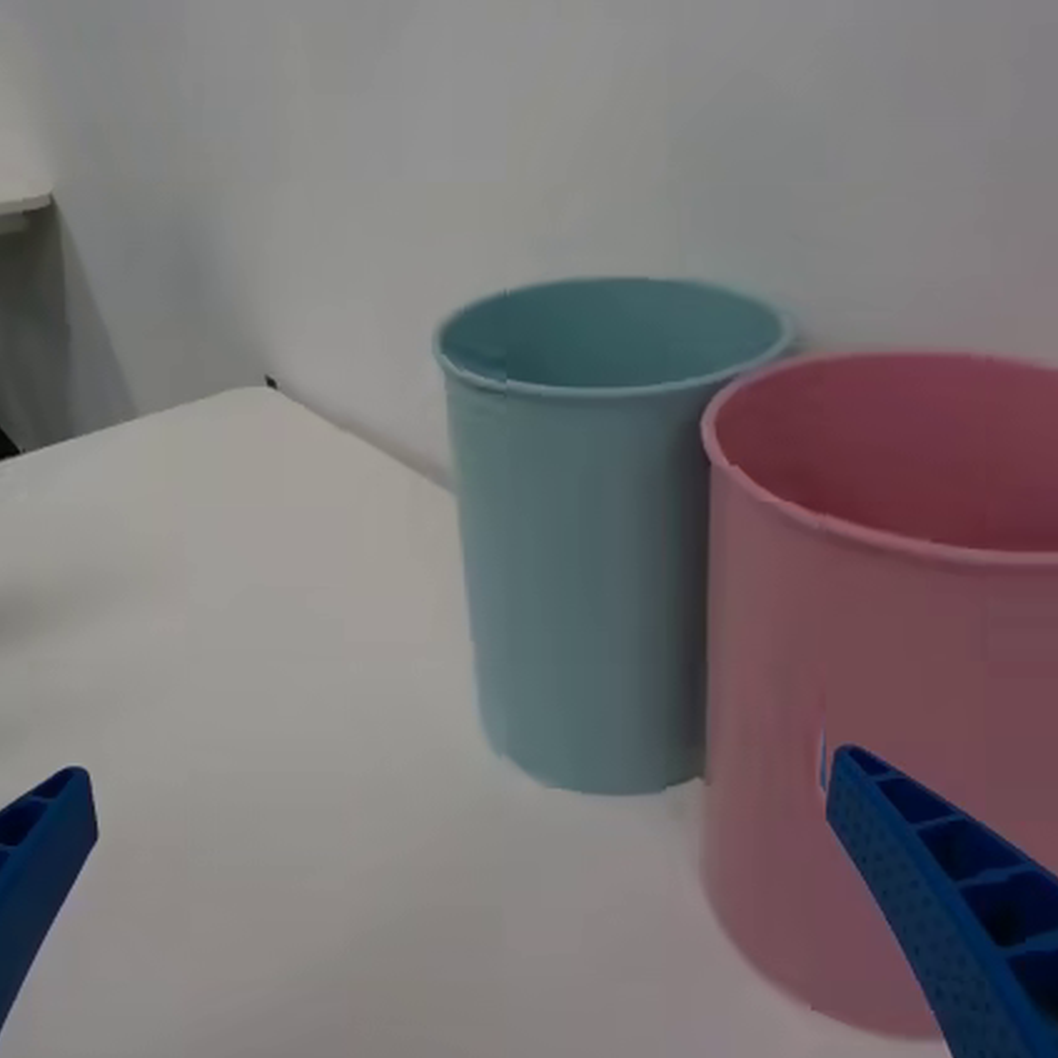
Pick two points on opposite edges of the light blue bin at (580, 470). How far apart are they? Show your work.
Real span ≈ 26.1 cm
Edges: (521, 764), (626, 279)
Span in pixels = √((626 − 521)² + (764 − 279)²) = 496 px
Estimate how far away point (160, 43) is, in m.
0.995
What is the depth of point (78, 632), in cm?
66.2
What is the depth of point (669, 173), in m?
0.509
